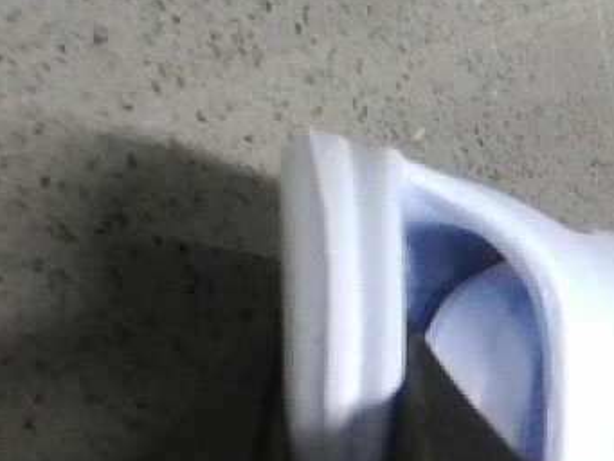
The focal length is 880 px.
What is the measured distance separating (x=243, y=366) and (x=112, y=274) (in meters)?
0.057

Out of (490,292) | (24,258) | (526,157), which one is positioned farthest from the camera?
(526,157)

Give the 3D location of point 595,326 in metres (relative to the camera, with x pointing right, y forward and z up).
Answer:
(0.049, 0.149, -0.016)

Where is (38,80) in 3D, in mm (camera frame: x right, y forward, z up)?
(-46, 152, 26)

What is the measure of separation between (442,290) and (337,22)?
8.6cm

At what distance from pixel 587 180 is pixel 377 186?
0.238 metres

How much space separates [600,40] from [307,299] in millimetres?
305

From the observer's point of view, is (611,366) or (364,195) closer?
(364,195)

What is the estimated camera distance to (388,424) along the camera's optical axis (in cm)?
10.3

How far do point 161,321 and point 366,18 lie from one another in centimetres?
10.9

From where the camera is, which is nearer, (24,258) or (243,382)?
(243,382)

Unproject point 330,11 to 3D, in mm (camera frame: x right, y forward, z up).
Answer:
(6, 221, 56)

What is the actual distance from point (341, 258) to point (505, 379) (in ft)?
0.209

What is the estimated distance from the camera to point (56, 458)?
14.3 centimetres

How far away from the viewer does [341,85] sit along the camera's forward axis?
21.9 cm

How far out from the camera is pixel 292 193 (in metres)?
0.118

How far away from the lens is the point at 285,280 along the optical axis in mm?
113

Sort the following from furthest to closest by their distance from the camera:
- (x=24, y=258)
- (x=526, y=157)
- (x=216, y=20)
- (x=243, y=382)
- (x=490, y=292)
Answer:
1. (x=526, y=157)
2. (x=216, y=20)
3. (x=490, y=292)
4. (x=24, y=258)
5. (x=243, y=382)

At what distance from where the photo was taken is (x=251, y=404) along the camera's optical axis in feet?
0.316

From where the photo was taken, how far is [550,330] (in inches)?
5.69

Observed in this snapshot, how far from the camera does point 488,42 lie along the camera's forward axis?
0.287 meters

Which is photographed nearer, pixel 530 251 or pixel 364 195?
pixel 364 195

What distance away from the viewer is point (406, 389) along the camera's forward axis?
0.102 metres
